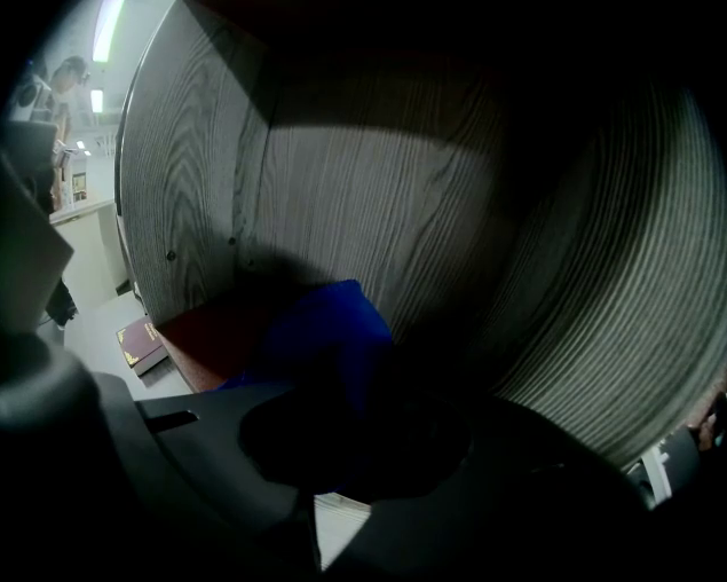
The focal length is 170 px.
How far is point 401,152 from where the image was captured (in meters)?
0.102

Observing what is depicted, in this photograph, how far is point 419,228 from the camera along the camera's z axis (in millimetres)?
119

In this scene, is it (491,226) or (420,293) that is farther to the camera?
(420,293)

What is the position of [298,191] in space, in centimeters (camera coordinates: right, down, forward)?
(-6.1, -9.3, 14.2)

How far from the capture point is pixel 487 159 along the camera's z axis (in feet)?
0.271

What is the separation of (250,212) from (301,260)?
0.082 m

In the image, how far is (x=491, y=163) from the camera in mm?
82

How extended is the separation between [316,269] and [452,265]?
0.123 m

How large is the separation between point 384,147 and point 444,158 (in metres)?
0.045

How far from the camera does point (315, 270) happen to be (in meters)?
0.168

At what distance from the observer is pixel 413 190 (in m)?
0.110

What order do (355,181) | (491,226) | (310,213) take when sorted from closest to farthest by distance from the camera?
1. (491,226)
2. (355,181)
3. (310,213)

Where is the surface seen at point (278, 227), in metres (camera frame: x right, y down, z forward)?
(-0.089, -0.067, 0.165)

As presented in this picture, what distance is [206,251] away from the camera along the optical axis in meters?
0.130

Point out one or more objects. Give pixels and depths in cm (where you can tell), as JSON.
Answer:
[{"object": "blue cloth", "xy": [324, 328]}, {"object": "shelf", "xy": [352, 194], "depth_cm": 12.7}, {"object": "reddish-brown floor", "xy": [204, 330]}]

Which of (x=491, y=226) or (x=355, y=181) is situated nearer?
(x=491, y=226)

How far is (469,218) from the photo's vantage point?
4.03 inches

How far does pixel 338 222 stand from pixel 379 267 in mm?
52
